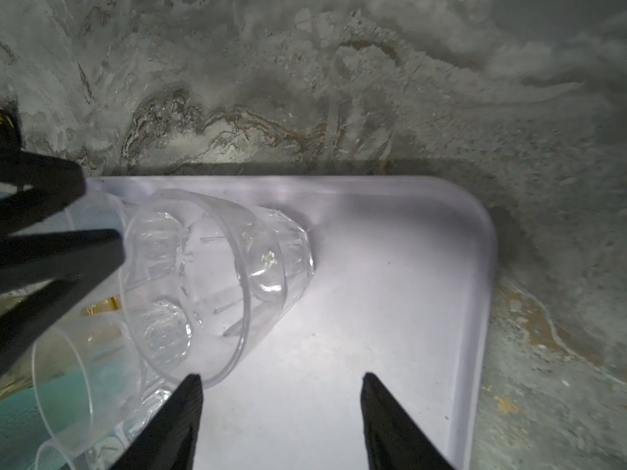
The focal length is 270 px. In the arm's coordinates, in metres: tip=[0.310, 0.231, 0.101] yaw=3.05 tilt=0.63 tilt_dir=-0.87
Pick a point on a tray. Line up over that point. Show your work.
Tray: at (389, 315)
Spot straight below the gripper: (348, 316)
Error right in the image ≈ 0.025 m
Error up in the image ≈ 0.004 m
Image right, in the arm's axes = (cos(yaw), sin(yaw)) = (cos(3.05), sin(3.05)) = (-0.996, 0.091)
Image up, in the arm's axes = (-sin(yaw), cos(yaw)) = (-0.091, -0.996)
Move = error right × image right + error up × image up = 0.025 × (-0.996, 0.091) + 0.004 × (-0.091, -0.996) = (-0.025, -0.002) m
New position = tip + move = (0.310, 0.231) + (-0.025, -0.002) = (0.285, 0.229) m
Length of the move = √((-0.025)² + (-0.002)²) = 0.025 m
Lined up before the move (within 0.02 m)? 0.025 ≥ 0.02, so no
